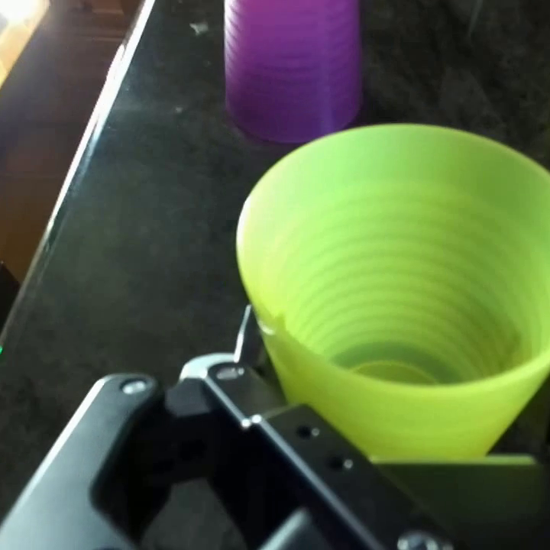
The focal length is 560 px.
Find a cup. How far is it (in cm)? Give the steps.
Location: (293, 90)
Edges: (225, 71), (360, 71)
Size in pixels = 360 - 225 = 135 px
True size ~ 7.0 cm
Depth = focal length * true size / size in pixels = 560 * 7.0 / 135 = 29.0 cm
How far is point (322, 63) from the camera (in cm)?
26.9
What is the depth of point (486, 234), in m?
0.153
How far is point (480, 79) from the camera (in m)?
0.321
